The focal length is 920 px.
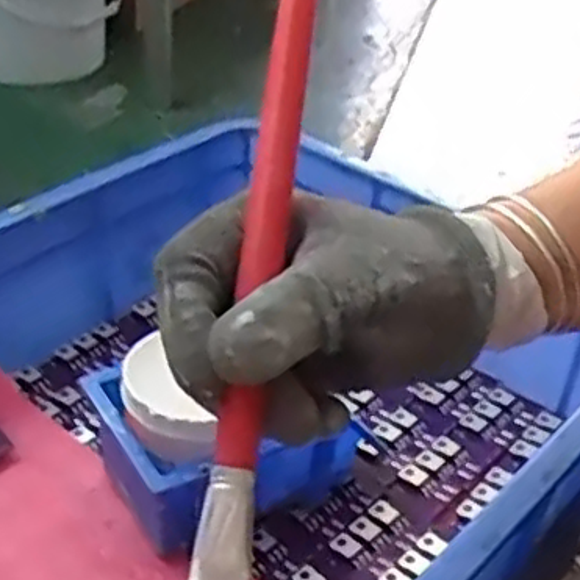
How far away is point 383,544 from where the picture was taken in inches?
23.42

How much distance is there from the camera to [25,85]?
4.026ft

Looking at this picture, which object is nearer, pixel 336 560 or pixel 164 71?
pixel 336 560

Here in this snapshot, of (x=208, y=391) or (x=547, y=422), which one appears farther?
(x=547, y=422)

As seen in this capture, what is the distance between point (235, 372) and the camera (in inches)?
10.37

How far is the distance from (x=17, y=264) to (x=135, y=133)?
615mm

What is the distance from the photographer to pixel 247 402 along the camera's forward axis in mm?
273

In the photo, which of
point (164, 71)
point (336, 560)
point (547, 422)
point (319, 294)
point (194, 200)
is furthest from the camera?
point (164, 71)

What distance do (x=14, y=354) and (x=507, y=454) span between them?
38.2 cm

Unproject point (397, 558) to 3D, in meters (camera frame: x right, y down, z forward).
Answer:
(0.070, 0.175, 0.587)

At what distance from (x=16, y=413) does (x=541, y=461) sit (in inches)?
15.05

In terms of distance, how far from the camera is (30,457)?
63.1cm

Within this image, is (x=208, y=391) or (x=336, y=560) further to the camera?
(x=336, y=560)

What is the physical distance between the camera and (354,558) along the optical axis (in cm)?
58.5

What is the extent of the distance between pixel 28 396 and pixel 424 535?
0.313 metres

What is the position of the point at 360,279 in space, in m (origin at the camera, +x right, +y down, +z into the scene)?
(0.021, -0.003, 0.281)

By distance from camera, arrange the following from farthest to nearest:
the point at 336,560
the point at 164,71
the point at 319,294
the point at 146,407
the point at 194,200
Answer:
1. the point at 164,71
2. the point at 194,200
3. the point at 336,560
4. the point at 146,407
5. the point at 319,294

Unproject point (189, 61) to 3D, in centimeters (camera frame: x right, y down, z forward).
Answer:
(-14.0, -31.7, 129.9)

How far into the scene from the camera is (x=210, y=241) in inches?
11.42

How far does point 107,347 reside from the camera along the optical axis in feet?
2.428

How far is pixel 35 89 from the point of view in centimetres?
123.8

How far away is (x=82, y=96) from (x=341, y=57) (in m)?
0.479

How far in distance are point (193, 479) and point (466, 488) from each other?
218mm
